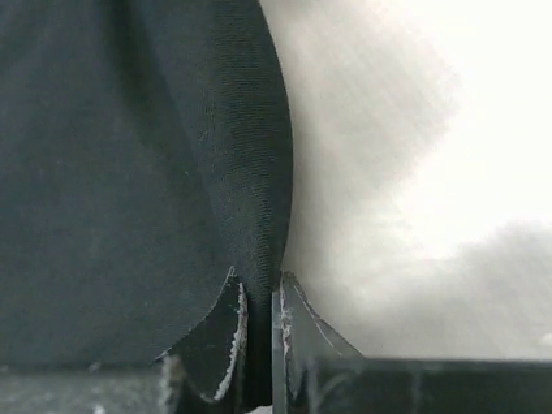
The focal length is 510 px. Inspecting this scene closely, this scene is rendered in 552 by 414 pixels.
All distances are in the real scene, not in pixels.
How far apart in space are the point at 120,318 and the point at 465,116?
0.129 metres

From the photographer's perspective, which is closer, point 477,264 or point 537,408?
point 537,408

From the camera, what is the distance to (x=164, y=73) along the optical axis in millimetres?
173

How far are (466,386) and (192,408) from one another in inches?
0.81

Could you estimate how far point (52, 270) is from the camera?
0.196 metres

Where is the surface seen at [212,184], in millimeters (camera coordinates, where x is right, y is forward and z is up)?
(-19, 155, 7)

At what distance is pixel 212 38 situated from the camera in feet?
0.517

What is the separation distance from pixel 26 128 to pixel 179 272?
96 millimetres

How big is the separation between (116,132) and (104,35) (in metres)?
0.036

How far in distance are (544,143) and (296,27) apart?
0.084 m

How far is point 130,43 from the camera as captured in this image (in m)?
0.185

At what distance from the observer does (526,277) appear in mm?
130

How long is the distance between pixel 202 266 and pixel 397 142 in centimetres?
7.1

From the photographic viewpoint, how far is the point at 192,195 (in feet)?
0.548

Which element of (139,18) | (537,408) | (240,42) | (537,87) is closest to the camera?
(537,408)

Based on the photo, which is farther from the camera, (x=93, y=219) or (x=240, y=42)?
(x=93, y=219)

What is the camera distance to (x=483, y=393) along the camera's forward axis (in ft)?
0.109

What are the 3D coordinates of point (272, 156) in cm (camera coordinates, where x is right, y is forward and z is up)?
(-0.1, 14.9, 1.5)

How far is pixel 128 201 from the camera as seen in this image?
181 millimetres

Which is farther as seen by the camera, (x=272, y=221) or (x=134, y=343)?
(x=134, y=343)

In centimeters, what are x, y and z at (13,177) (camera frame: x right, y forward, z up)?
(-10.7, 20.9, 1.2)

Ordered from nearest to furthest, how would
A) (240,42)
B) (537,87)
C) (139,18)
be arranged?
(537,87)
(240,42)
(139,18)

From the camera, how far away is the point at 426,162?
0.145 metres
